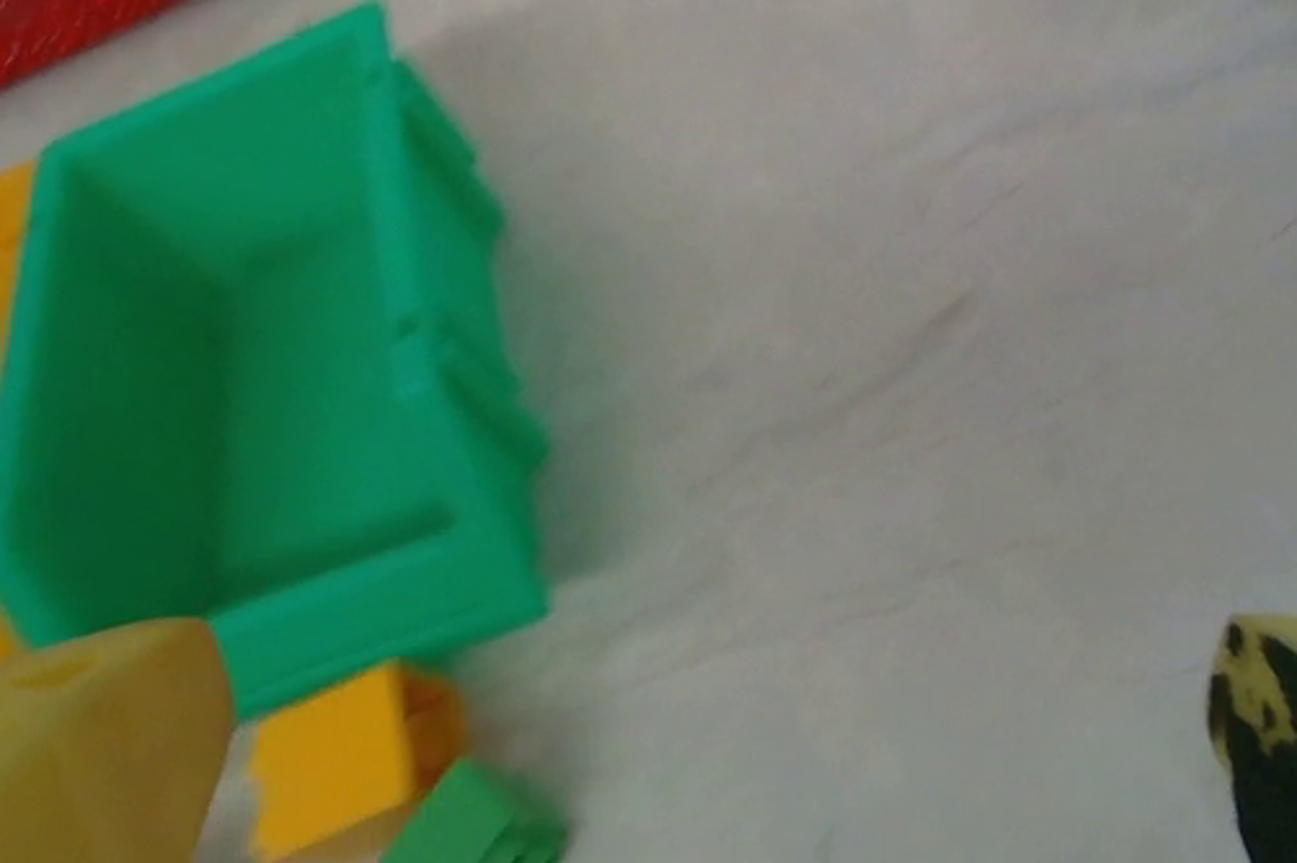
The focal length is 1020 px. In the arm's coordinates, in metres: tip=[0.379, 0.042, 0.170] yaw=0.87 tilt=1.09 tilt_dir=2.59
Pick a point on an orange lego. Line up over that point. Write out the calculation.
Orange lego: pixel (332, 758)
Spot straight below the gripper: (917, 853)
Error right in the picture ≈ -0.129 m
Error up in the picture ≈ 0.019 m
Picture right, in the arm's axes = (cos(yaw), sin(yaw)) = (cos(0.87), sin(0.87)) = (0.645, 0.764)
Picture up, in the arm's axes = (-sin(yaw), cos(yaw)) = (-0.764, 0.645)
Move = error right × picture right + error up × picture up = -0.129 × (0.645, 0.764) + 0.019 × (-0.764, 0.645) = (-0.098, -0.086) m
Goal = tip + move = (0.379, 0.042) + (-0.098, -0.086) = (0.281, -0.044) m
Length of the move = √((-0.098)² + (-0.086)²) = 0.130 m
Lined up already (within 0.02 m)? 0.130 ≥ 0.02, so no
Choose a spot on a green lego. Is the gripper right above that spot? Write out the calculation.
Green lego: pixel (468, 851)
Spot straight below the gripper: (917, 853)
Error right in the picture ≈ -0.093 m
Error up in the picture ≈ 0.000 m
Picture right, in the arm's axes = (cos(yaw), sin(yaw)) = (cos(0.87), sin(0.87)) = (0.645, 0.764)
Picture up, in the arm's axes = (-sin(yaw), cos(yaw)) = (-0.764, 0.645)
Move = error right × picture right + error up × picture up = -0.093 × (0.645, 0.764) + 0.000 × (-0.764, 0.645) = (-0.060, -0.071) m
Goal = tip + move = (0.379, 0.042) + (-0.060, -0.071) = (0.319, -0.029) m
Length of the move = √((-0.060)² + (-0.071)²) = 0.093 m
Lined up (within 0.02 m)? 0.093 ≥ 0.02, so no
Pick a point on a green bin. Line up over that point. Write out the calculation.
Green bin: pixel (251, 365)
Spot straight below the gripper: (917, 853)
Error right in the picture ≈ -0.206 m
Error up in the picture ≈ 0.151 m
Picture right, in the arm's axes = (cos(yaw), sin(yaw)) = (cos(0.87), sin(0.87)) = (0.645, 0.764)
Picture up, in the arm's axes = (-sin(yaw), cos(yaw)) = (-0.764, 0.645)
Move = error right × picture right + error up × picture up = -0.206 × (0.645, 0.764) + 0.151 × (-0.764, 0.645) = (-0.248, -0.060) m
Goal = tip + move = (0.379, 0.042) + (-0.248, -0.060) = (0.131, -0.018) m
Length of the move = √((-0.248)² + (-0.060)²) = 0.255 m
Lined up already (within 0.02 m)? 0.255 ≥ 0.02, so no
